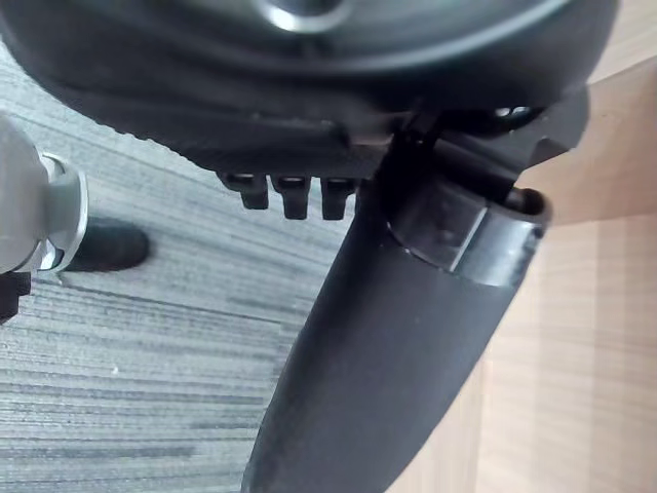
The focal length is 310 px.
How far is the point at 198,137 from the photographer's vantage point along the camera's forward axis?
55 mm

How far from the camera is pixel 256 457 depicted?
2.75 inches

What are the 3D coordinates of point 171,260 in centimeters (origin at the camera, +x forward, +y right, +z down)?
(45.2, -24.7, -0.2)

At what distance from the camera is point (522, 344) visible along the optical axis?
24.94 inches

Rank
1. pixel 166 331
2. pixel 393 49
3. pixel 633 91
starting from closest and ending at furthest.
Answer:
pixel 393 49 < pixel 633 91 < pixel 166 331

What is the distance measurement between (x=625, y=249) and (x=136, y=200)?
0.790 m

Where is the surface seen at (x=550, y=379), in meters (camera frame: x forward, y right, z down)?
(0.578, 0.395, 0.221)

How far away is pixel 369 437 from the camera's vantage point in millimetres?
56

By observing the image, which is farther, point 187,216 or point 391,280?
point 187,216

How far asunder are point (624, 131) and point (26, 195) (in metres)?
0.548

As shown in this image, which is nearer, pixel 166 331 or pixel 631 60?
pixel 631 60

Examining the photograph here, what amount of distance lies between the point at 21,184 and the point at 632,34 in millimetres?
467

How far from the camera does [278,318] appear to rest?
52.9 cm

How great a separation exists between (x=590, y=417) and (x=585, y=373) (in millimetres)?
71

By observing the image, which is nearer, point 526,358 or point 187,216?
point 187,216

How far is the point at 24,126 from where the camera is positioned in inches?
14.88

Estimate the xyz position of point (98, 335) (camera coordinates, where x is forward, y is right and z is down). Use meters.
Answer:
(0.403, -0.316, 0.096)

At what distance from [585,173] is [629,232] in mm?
189

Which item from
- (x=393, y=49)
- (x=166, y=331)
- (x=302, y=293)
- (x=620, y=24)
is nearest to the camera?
(x=393, y=49)

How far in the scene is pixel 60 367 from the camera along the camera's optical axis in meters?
0.382

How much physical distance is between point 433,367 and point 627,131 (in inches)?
18.60

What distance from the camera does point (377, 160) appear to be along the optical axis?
0.219ft

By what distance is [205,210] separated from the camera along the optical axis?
18.92 inches
